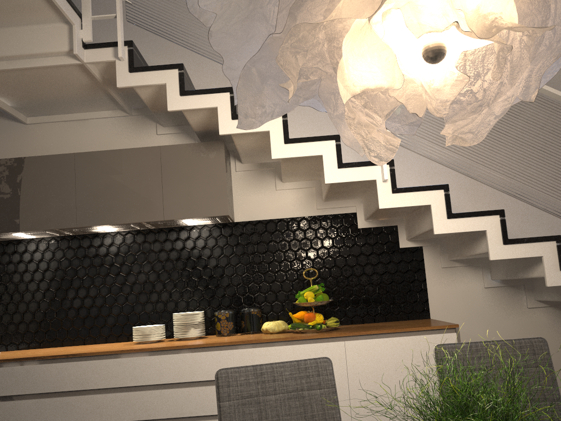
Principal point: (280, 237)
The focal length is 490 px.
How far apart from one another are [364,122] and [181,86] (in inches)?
74.0

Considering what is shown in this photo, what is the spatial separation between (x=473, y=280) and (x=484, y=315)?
0.26 meters

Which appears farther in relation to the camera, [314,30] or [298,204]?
[298,204]

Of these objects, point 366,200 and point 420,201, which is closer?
point 420,201

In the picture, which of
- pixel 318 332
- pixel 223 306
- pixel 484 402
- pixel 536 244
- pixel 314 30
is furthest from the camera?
pixel 223 306

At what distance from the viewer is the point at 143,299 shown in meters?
3.60

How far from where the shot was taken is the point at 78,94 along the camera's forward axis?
344 cm

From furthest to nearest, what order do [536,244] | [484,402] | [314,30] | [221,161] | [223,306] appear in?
1. [223,306]
2. [221,161]
3. [536,244]
4. [314,30]
5. [484,402]

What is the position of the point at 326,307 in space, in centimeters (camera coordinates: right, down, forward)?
(34, 52, 357)

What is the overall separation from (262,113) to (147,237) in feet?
8.17

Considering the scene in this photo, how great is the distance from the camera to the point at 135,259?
3.64 meters

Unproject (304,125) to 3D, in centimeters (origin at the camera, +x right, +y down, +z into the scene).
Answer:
(19, -86, 374)

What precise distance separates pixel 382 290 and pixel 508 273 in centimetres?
85

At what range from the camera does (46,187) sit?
11.0 feet

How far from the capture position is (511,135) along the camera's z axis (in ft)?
8.96

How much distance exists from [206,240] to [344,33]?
2.59 m

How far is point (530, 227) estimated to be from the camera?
3.62m

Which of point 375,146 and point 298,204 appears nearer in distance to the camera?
point 375,146

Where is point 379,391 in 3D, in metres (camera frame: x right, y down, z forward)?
(0.59, 0.93, 2.92)

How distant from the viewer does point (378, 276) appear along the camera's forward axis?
11.8 feet

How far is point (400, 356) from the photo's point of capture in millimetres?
2939

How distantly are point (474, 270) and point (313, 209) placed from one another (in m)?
1.28

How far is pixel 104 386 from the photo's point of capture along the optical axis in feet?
9.70
